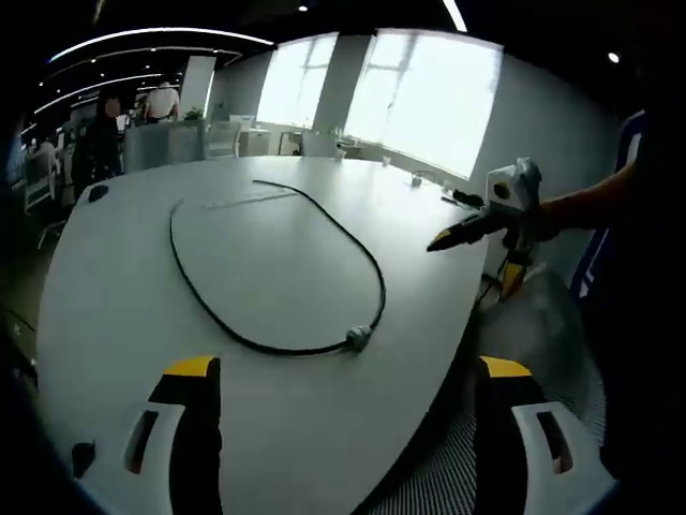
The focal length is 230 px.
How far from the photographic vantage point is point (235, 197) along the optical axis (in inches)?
21.70

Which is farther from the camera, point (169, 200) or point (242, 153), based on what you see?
point (242, 153)

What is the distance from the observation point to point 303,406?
0.608 feet

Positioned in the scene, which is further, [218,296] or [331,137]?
[331,137]

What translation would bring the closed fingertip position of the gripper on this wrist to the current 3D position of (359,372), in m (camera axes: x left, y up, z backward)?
(-0.011, -0.068, -0.119)

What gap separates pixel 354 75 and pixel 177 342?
11.971ft

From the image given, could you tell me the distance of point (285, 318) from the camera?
27.5 cm

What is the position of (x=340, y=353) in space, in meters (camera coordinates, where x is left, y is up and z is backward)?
(0.008, -0.109, -0.252)

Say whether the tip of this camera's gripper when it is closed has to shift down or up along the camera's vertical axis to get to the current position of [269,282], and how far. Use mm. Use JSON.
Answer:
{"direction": "up", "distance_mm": 26}

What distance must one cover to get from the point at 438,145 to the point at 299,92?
9.014 feet

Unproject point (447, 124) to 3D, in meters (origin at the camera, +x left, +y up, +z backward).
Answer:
(-1.122, 1.514, -2.041)

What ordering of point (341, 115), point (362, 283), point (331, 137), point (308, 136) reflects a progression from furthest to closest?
point (341, 115) → point (331, 137) → point (308, 136) → point (362, 283)

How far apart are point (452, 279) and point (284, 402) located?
0.42 m

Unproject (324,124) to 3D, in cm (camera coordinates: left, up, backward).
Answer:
(36.1, 213.5, -312.9)

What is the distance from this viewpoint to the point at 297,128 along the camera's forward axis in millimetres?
3446

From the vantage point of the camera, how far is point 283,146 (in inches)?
129.60

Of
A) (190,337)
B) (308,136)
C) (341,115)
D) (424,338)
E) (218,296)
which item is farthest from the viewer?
(341,115)

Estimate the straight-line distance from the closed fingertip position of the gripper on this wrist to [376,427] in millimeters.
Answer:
128

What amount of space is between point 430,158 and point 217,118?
19.279 feet

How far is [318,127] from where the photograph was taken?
3201 mm

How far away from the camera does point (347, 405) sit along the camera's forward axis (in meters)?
0.20

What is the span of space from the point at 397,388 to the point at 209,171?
3.021 ft

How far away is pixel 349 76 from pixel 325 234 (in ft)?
11.09

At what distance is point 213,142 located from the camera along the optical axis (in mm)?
2369

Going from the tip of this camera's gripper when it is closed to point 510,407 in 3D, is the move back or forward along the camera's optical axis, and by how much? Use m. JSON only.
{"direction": "back", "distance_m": 0.061}

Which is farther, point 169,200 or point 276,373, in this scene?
point 169,200

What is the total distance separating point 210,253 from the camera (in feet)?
1.10
